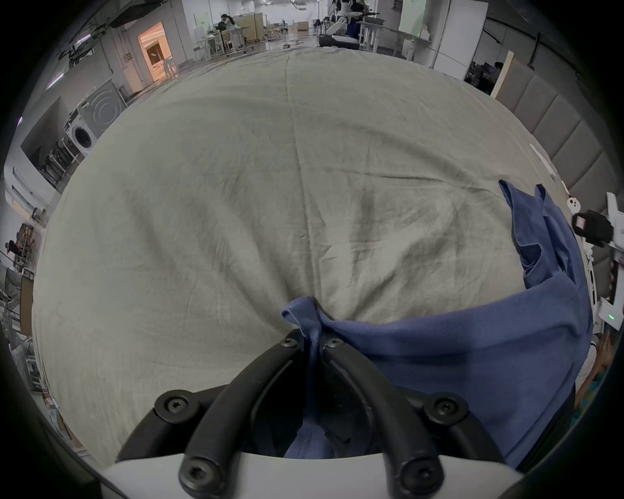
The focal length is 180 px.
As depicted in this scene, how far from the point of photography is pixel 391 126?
15.3 centimetres

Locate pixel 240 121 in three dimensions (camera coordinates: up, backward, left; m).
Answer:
(0.137, -0.156, 0.076)

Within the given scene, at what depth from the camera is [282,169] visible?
12.8 centimetres

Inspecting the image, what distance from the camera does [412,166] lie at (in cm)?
13.1

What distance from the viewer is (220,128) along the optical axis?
0.503 ft

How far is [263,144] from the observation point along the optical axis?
138mm

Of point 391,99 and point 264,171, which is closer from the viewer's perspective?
point 264,171

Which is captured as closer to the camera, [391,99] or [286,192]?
[286,192]

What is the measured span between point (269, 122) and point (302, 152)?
0.206 feet

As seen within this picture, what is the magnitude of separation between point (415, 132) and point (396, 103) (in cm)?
7.7

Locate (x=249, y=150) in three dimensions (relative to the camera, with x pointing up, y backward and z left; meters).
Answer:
(0.083, -0.135, 0.053)

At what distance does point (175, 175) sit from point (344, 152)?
0.491 ft

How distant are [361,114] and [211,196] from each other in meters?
0.172

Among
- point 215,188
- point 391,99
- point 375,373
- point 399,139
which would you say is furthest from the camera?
point 391,99

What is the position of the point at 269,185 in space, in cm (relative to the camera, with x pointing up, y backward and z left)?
(4.7, -12.7, 3.1)

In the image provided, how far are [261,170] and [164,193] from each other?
0.090 meters

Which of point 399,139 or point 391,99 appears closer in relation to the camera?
point 399,139

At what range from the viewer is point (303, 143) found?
5.40 inches

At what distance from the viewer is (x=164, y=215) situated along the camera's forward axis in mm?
115

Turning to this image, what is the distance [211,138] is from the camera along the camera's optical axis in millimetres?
147

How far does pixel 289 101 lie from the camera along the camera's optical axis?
0.172 meters

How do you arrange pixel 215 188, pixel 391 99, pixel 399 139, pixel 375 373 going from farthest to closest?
pixel 391 99, pixel 399 139, pixel 215 188, pixel 375 373

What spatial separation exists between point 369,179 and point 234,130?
0.140 metres
